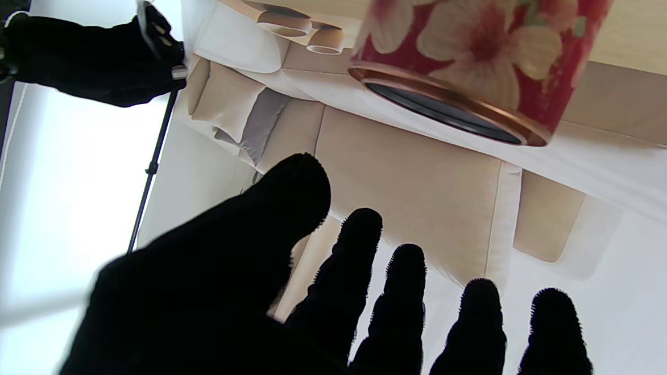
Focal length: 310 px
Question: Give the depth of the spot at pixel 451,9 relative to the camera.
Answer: 0.102 metres

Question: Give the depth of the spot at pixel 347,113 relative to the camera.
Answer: 0.688 metres

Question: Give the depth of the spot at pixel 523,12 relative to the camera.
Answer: 0.098 metres

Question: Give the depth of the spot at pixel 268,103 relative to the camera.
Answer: 0.813 metres

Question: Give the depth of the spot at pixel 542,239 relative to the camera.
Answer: 0.451 metres

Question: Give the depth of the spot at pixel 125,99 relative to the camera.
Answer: 0.339 metres

